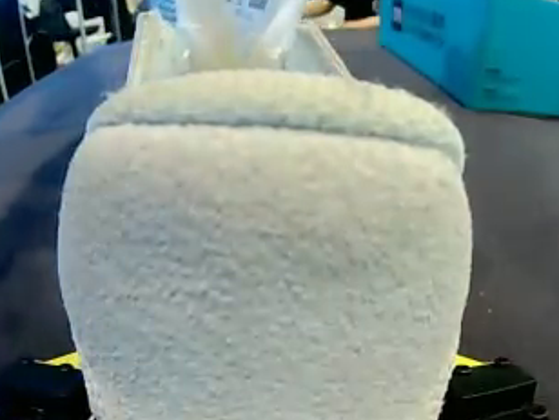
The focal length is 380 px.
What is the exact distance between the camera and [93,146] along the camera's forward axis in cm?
5.2

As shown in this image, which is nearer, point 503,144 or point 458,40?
point 503,144

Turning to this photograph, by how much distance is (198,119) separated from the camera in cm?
5.2

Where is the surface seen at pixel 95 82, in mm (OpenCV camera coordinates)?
(-279, -192, 510)

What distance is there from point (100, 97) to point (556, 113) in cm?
57.3

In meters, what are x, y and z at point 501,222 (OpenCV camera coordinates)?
(0.137, 0.008, 0.208)

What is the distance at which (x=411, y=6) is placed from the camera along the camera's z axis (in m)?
0.477

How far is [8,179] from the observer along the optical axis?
26.9cm

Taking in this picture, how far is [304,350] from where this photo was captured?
0.052 meters

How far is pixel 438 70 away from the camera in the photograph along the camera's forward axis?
0.429 metres

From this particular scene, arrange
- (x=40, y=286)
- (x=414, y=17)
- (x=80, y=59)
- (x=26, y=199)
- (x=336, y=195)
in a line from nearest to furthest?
(x=336, y=195) < (x=40, y=286) < (x=26, y=199) < (x=414, y=17) < (x=80, y=59)

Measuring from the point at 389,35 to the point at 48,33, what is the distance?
338.7 centimetres

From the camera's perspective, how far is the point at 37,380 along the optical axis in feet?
0.217

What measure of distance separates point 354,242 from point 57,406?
2.66 inches

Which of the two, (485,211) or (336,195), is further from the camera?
(485,211)

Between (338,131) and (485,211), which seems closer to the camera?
(338,131)

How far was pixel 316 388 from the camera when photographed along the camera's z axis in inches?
2.10

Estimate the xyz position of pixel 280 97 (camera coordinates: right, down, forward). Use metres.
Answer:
(0.000, -0.015, 0.051)

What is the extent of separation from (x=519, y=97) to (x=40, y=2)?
150.26 inches

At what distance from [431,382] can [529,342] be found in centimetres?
12.1

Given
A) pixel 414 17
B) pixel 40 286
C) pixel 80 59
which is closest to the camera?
pixel 40 286

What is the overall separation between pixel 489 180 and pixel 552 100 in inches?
8.97

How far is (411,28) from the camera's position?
19.49 inches
